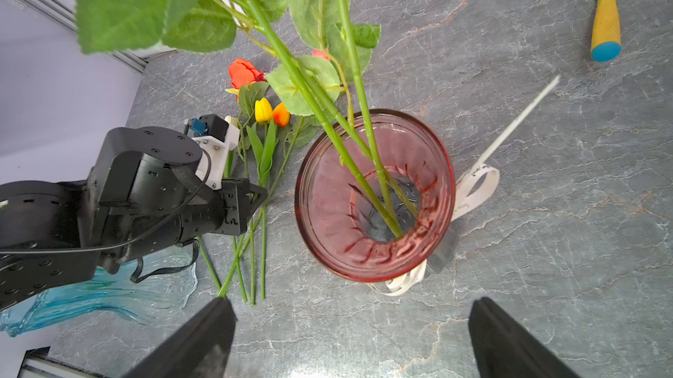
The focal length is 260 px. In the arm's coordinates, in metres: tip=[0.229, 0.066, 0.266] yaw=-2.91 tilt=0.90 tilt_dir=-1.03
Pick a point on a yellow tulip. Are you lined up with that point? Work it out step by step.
Yellow tulip: at (263, 108)
Going straight down, the gripper lands at: (424, 289)
Error right in the picture ≈ -0.257 m
Error up in the picture ≈ 0.282 m
Picture right, in the arm's axes = (cos(yaw), sin(yaw)) = (cos(-2.91), sin(-2.91)) = (-0.973, -0.230)
Picture up, in the arm's axes = (-sin(yaw), cos(yaw)) = (0.230, -0.973)
Move = error right × picture right + error up × picture up = -0.257 × (-0.973, -0.230) + 0.282 × (0.230, -0.973) = (0.315, -0.215) m
New position = tip + move = (0.229, 0.066) + (0.315, -0.215) = (0.544, -0.149) m
Length of the move = √(0.315² + (-0.215)²) = 0.381 m
Lined up (within 0.02 m)? 0.381 ≥ 0.02, so no
